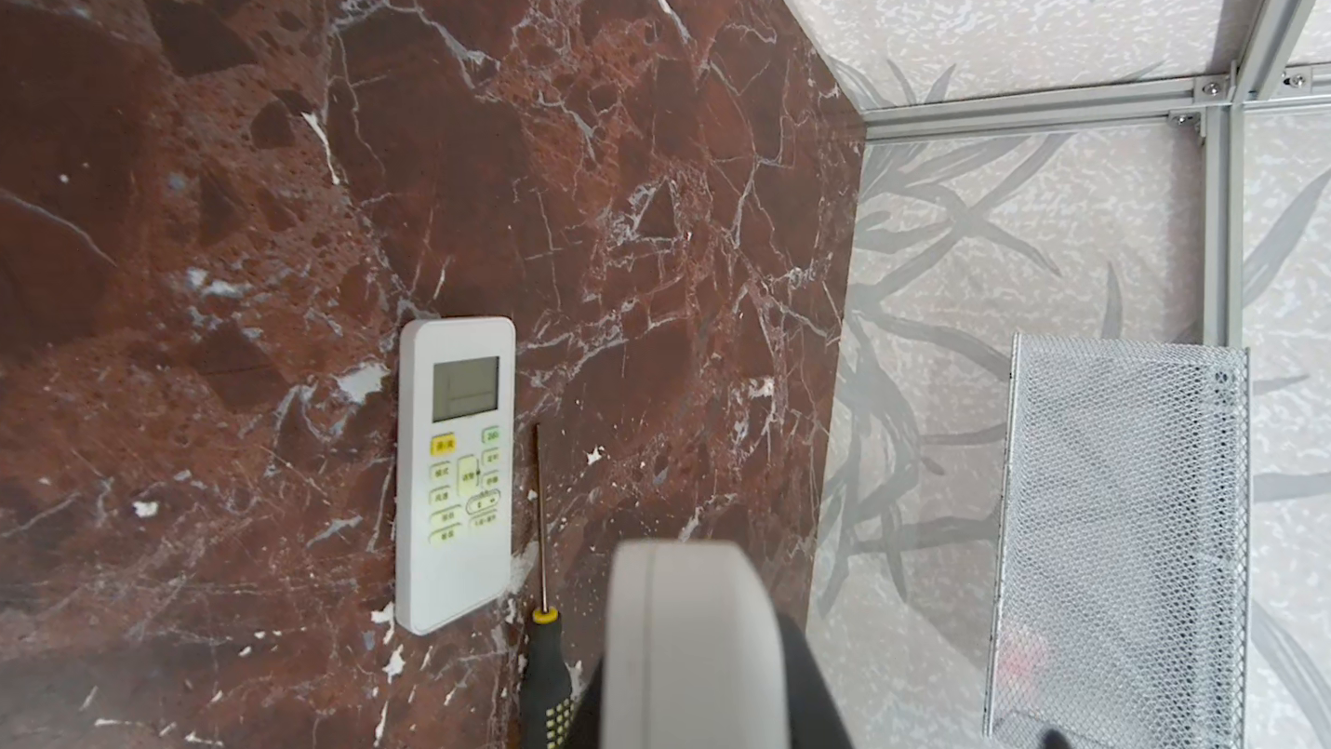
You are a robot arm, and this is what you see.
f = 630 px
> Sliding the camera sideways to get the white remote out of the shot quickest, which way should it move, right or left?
Right
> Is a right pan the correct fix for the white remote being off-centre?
No
